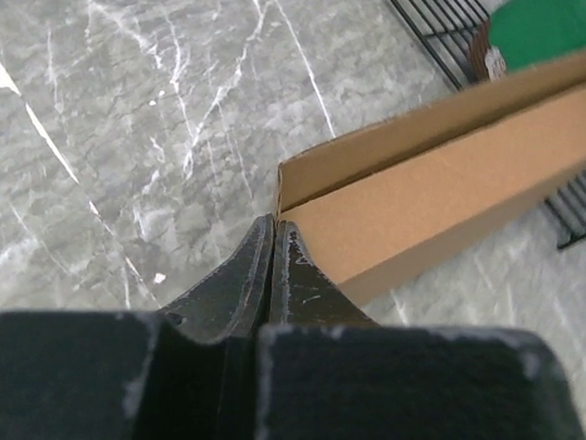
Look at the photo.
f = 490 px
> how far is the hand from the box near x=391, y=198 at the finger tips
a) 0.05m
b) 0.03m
a)
